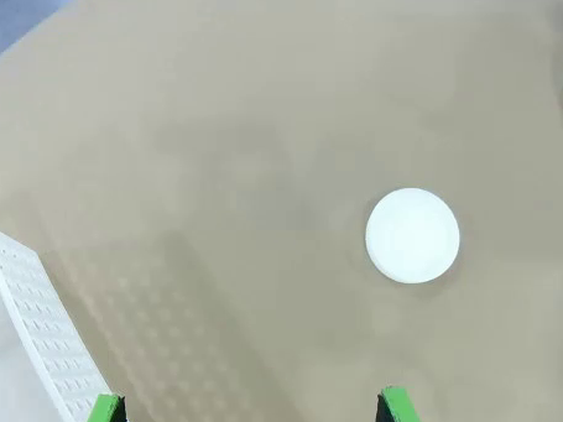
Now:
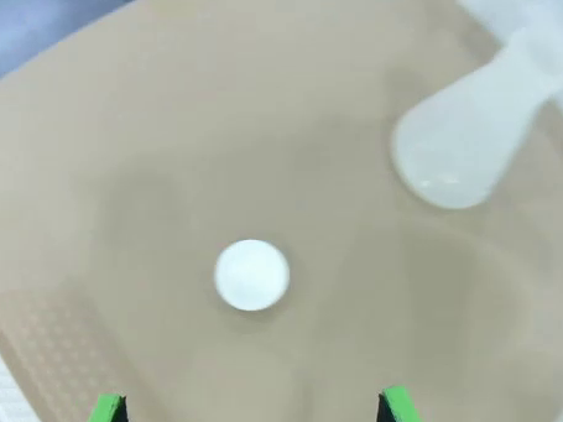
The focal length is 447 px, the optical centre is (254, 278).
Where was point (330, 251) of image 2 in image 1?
[506, 212]
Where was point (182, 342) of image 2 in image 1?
[317, 320]
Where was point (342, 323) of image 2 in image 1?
[516, 306]
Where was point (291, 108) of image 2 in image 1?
[449, 30]
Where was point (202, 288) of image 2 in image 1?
[346, 251]
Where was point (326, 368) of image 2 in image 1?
[493, 362]
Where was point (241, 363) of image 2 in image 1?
[392, 351]
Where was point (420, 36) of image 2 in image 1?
out of view
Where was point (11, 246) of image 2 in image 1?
[93, 189]
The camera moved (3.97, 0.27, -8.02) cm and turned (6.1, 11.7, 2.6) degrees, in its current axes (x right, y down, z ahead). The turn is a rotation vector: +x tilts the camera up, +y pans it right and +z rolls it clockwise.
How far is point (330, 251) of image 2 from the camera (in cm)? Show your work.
Same point in image 1: (506, 212)
Lens distortion: too large to triangulate
Depth ≈ 35.4 cm
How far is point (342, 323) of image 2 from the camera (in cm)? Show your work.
Same point in image 1: (516, 306)
Lens distortion: too large to triangulate
Depth ≈ 34.3 cm
